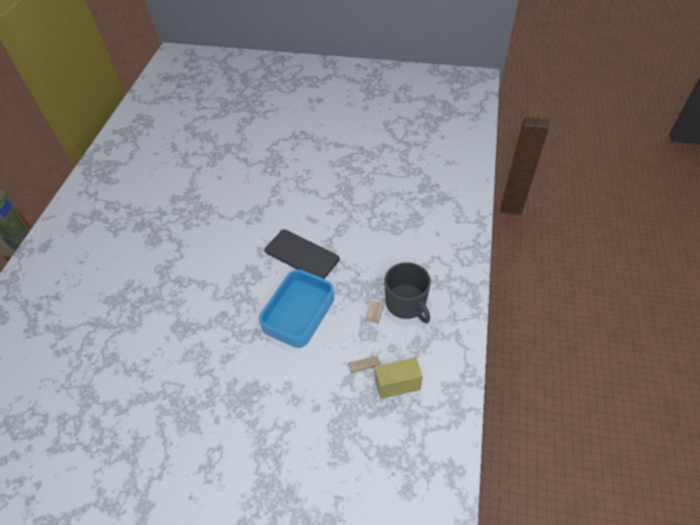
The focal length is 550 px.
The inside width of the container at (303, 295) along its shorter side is 9 cm.
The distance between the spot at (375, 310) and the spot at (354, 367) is 12 cm.
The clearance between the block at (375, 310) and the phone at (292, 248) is 11 cm.
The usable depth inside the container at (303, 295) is 3 cm.
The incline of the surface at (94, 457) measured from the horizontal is 0 degrees.
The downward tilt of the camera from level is 53 degrees.
